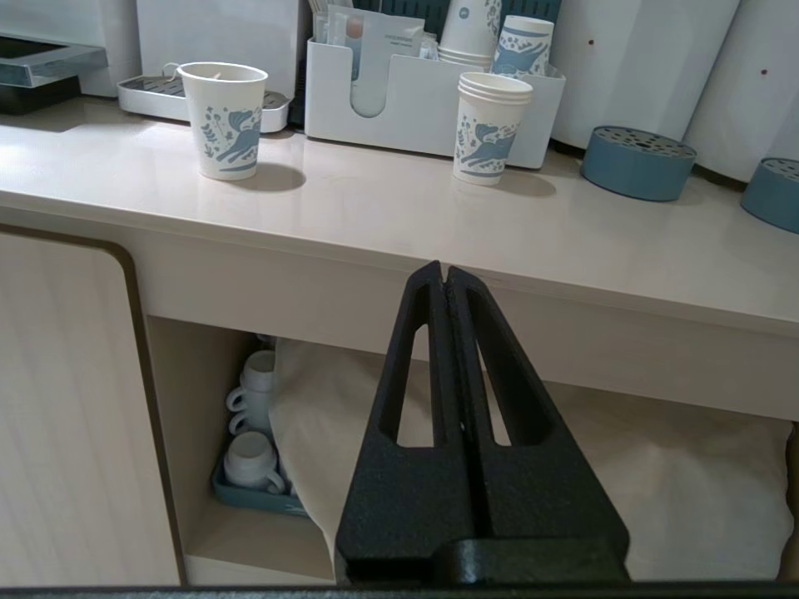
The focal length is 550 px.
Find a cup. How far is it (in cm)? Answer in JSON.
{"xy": [220, 84], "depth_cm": 44.8}
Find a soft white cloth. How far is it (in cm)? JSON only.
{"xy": [687, 462], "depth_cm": 68.3}
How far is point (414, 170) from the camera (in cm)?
59.7
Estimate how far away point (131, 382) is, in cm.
52.1
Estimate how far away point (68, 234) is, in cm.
45.0
